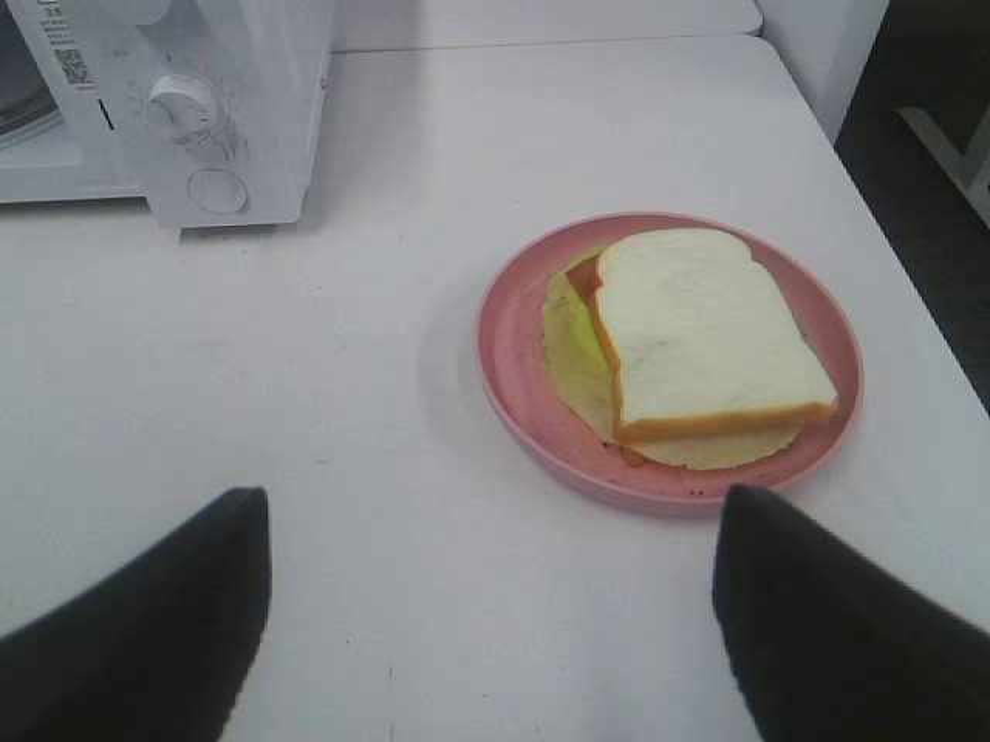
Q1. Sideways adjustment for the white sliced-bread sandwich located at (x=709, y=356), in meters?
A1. right 0.116

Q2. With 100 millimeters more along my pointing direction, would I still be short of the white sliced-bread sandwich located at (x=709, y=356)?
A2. Yes

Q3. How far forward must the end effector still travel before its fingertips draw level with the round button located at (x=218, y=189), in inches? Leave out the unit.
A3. 15.6

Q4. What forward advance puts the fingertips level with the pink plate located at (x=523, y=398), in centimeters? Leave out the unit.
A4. 29.4

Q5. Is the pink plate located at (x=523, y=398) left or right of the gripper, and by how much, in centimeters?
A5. right 2.2

